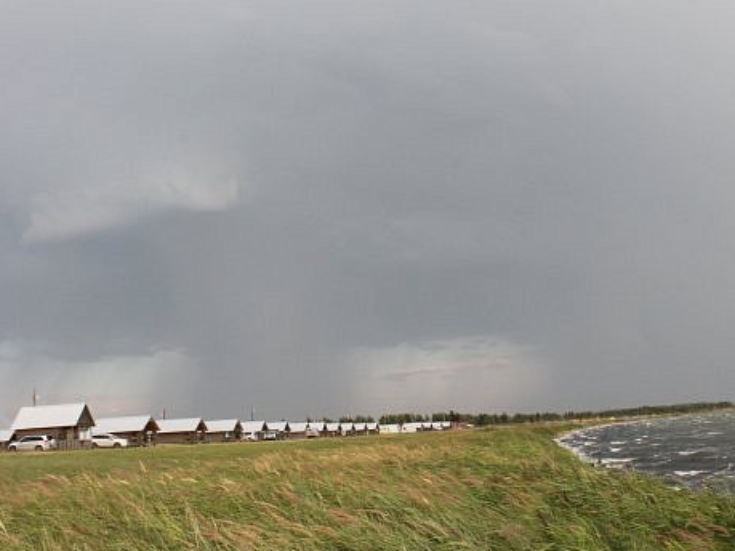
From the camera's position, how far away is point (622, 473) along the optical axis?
12500 mm

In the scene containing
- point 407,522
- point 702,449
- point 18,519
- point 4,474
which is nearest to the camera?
point 407,522

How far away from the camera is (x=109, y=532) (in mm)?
8742

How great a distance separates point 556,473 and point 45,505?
8.30 meters

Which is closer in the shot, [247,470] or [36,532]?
[36,532]

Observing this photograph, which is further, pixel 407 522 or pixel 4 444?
pixel 4 444

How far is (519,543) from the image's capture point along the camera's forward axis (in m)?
7.41

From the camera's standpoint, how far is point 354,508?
8755 mm

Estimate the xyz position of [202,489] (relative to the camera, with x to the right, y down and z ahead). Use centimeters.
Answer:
(-264, 344, 1124)

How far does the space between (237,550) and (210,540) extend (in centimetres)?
131

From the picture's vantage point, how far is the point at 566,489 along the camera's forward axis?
32.3 ft

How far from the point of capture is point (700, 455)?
34.9 meters

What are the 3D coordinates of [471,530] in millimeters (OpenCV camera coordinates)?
(1165, 2851, 7698)

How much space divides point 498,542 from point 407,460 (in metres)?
8.70

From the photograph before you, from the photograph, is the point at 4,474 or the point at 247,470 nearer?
the point at 247,470

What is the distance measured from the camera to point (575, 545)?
7.24 metres

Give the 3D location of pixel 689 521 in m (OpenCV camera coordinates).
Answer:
(3.68, 2.81, 7.80)

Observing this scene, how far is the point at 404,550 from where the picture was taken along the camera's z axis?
679 cm

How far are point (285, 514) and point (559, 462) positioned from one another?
21.1 ft

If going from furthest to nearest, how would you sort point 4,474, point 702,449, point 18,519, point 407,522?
point 702,449, point 4,474, point 18,519, point 407,522

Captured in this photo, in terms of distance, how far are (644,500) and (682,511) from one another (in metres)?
0.83

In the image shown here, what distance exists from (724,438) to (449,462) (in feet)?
138

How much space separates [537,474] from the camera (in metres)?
11.7
